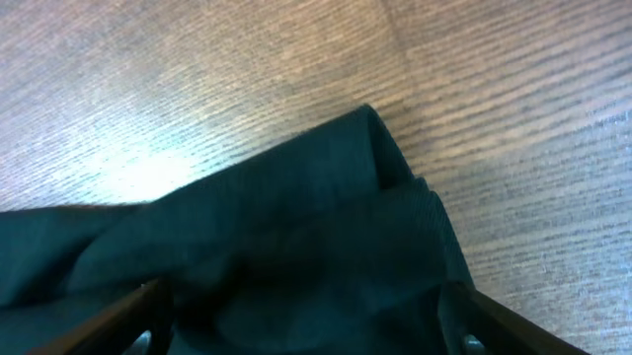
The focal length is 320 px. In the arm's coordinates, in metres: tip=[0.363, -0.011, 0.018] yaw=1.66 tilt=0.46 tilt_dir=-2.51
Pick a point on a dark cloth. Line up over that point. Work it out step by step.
Dark cloth: pixel (301, 246)
Spot straight below the gripper: (327, 271)
Offset right in the picture ~ -0.010 m
Offset up in the picture ~ 0.009 m
Picture right, in the arm's axes = (cos(yaw), sin(yaw)) = (cos(1.66), sin(1.66)) = (-0.089, 0.996)
Picture up, in the arm's axes = (-sin(yaw), cos(yaw)) = (-0.996, -0.089)
Move = offset right * picture right + offset up * picture up = -0.010 * (-0.089, 0.996) + 0.009 * (-0.996, -0.089) = (-0.008, -0.011) m
New position = tip + move = (0.363, -0.011) + (-0.008, -0.011) = (0.355, -0.022) m
Length of the move = sqrt((-0.008)**2 + (-0.011)**2) = 0.014 m
Lined up before the move (within 0.02 m)? 0.014 < 0.02, so yes
